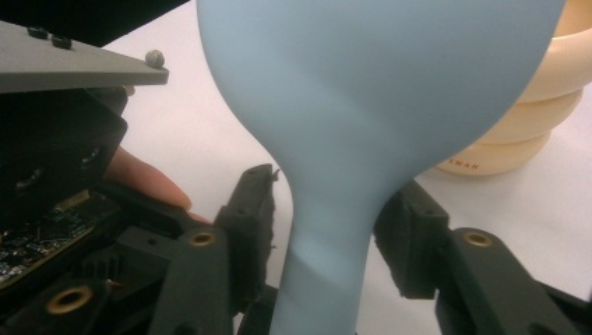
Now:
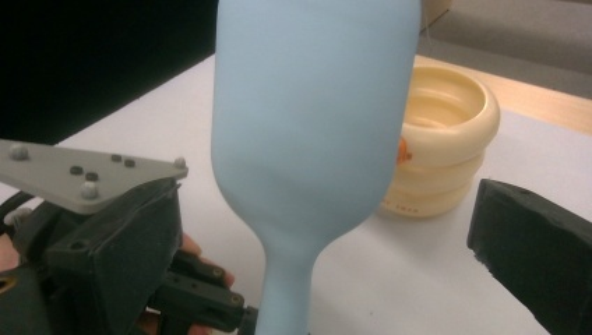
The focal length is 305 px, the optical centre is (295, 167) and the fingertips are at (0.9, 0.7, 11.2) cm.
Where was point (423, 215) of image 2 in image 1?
[482, 174]
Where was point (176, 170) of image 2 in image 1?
[145, 69]
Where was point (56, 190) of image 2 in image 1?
out of view
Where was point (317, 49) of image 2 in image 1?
out of view
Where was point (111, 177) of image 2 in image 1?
[16, 52]
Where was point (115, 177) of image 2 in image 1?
[24, 53]
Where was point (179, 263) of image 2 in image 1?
[151, 215]
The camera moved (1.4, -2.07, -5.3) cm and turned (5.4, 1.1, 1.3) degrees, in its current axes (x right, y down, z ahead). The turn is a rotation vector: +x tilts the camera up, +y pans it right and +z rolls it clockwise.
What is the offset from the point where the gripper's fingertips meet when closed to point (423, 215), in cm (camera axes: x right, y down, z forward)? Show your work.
Match in image 1: (482, 174)
Lens distortion: small
With the camera's turn undone = (482, 174) rotated by (-5.4, -1.1, -1.3) degrees = (476, 198)
Disparity in x = 476 − 423 = 53 px
Pixels from centre = 476 − 295 = 181 px
Depth = (focal length × move right − pixels from centre × move ahead) ÷ disparity = (305 × 1.4 − 181 × (-5.3)) ÷ 53 = (427 − (-959.3)) ÷ 53 = 1386.3 ÷ 53 = 26.2 cm
Right of the camera = (x − centre x) × depth ÷ focal length = (423 − 295) × 26.2 ÷ 305 = 11.0 cm
Down from the camera = (y − centre y) × depth ÷ focal length = (215 − 167) × 26.2 ÷ 305 = 4.1 cm
Offset = (right, down, depth) − fingertips = (11.0, 4.1, 26.2) − (0.9, 0.7, 11.2) = (10.1, 3.4, 15.0) cm
Is that point where the fingertips would close? no
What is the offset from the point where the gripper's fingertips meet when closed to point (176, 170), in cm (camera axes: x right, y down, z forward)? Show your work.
Match in image 1: (145, 69)
Lens distortion: small
With the camera's turn undone = (145, 69) rotated by (-5.4, -1.1, -1.3) degrees = (140, 102)
Disparity in y = 102 − 170 = -68 px
Pixels from centre = 102 − 167 = -65 px
Depth = (focal length × move down − pixels from centre × move ahead) ÷ disparity = (305 × (-2.07) − (-65) × (-5.3)) ÷ (-68) = (-631.35 − 344.5) ÷ (-68) = -975.85 ÷ (-68) = 14.4 cm
Right of the camera = (x − centre x) × depth ÷ focal length = (176 − 295) × 14.4 ÷ 305 = -5.6 cm
Down from the camera = (y − centre y) × depth ÷ focal length = (170 − 167) × 14.4 ÷ 305 = 0.1 cm
Offset = (right, down, depth) − fingertips = (-5.6, 0.1, 14.4) − (0.9, 0.7, 11.2) = (-6.5, -0.6, 3.2) cm
Is that point where the fingertips would close? no
